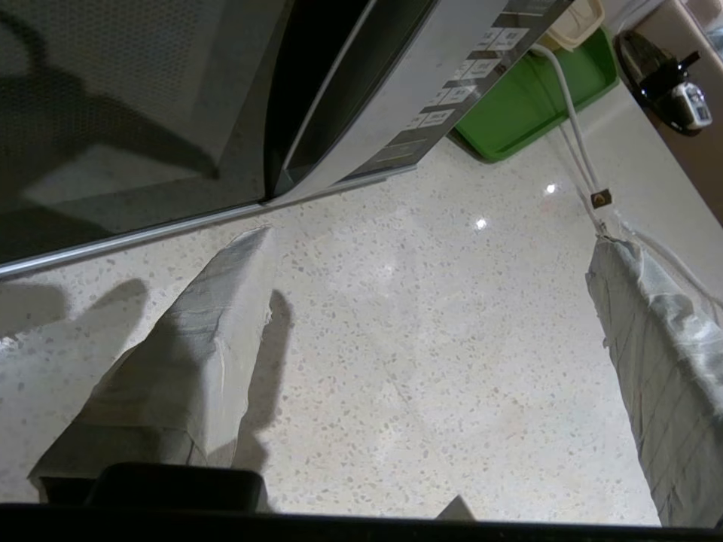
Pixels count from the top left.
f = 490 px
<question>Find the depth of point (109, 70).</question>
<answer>14.2cm</answer>
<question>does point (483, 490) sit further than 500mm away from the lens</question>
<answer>no</answer>
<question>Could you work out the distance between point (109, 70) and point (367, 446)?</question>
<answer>21.6cm</answer>
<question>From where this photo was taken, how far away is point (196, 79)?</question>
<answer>16.2cm</answer>
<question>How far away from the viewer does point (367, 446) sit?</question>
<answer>27.2cm</answer>
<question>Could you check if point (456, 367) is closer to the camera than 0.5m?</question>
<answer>yes</answer>
